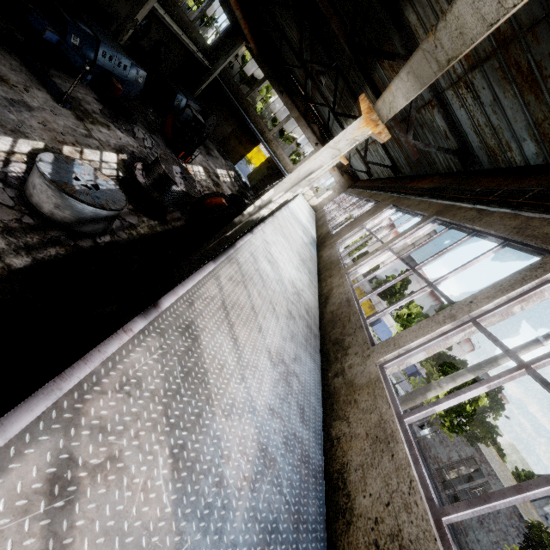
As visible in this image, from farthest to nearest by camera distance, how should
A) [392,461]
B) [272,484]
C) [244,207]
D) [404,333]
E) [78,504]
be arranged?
1. [244,207]
2. [404,333]
3. [392,461]
4. [272,484]
5. [78,504]

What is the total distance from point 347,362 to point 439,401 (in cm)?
154

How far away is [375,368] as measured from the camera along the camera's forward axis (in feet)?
12.3

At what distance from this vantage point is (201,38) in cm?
2361

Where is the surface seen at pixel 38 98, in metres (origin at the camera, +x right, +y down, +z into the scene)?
(-7.87, -5.87, 9.14)

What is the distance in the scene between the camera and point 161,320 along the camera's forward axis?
2.27m

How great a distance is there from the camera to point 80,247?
281 inches

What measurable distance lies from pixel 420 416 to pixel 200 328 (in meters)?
2.46

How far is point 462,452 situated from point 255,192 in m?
29.7

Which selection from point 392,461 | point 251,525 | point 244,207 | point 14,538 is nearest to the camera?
point 14,538

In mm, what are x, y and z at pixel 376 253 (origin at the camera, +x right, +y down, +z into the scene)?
(2754, -593, 7438)

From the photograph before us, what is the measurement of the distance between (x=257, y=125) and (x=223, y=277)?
28254 mm

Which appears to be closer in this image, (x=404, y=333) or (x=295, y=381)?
(x=295, y=381)

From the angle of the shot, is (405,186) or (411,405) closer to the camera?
(411,405)

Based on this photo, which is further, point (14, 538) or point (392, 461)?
point (392, 461)

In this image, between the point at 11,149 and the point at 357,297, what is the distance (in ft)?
31.1

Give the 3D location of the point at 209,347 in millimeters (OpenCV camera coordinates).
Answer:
(-614, 678, 2566)

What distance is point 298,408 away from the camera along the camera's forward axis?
10.7ft

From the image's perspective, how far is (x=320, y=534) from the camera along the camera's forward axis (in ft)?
7.77

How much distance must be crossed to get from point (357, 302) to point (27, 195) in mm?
7985

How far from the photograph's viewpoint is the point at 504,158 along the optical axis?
21.2 feet

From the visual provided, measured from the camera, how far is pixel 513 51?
469cm

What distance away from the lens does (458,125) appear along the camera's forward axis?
7328 millimetres
